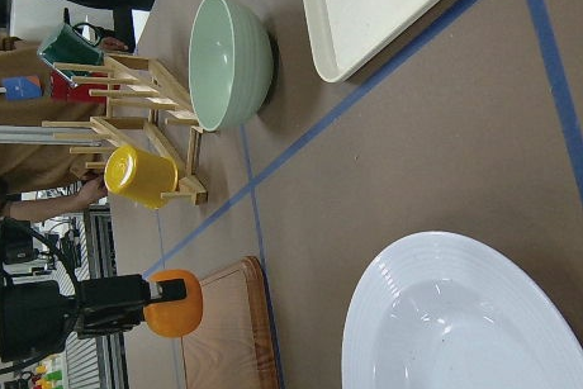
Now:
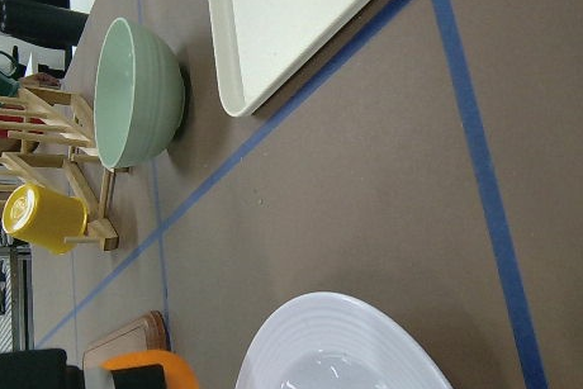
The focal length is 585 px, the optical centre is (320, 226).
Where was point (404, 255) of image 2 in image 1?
[498, 199]
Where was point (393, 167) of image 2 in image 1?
[486, 126]
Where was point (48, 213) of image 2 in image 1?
[145, 172]
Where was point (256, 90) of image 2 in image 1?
[351, 59]
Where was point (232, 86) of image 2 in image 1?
[326, 55]
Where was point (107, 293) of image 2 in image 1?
[197, 242]
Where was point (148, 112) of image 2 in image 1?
[246, 79]
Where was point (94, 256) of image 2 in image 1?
[183, 209]
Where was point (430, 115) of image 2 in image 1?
[520, 81]
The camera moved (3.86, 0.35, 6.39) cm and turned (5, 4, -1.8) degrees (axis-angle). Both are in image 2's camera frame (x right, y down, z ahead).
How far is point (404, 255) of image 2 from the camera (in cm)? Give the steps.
Match in image 1: (498, 199)
Lens distortion: small
With the camera's turn undone = (498, 199) rotated by (-5, -4, 1.8) degrees = (454, 255)
Shift in x = 454 - 404 = 50 px
Pixels from centre = 454 - 320 = 134 px
Depth = (focal length · move right - pixels from centre · move ahead) / shift = (585 · 3.86 - 134 · 6.39) / 50 = (2258.1 - 856.26) / 50 = 1401.84 / 50 = 28.0 cm
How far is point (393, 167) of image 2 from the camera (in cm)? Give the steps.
Match in image 1: (486, 126)
Lens distortion: small
With the camera's turn undone = (486, 126) rotated by (-5, -4, 1.8) degrees = (443, 184)
Shift in x = 443 - 393 = 50 px
Pixels from centre = 443 - 320 = 123 px
Depth = (focal length · move right - pixels from centre · move ahead) / shift = (585 · 3.86 - 123 · 6.39) / 50 = (2258.1 - 785.97) / 50 = 1472.13 / 50 = 29.4 cm
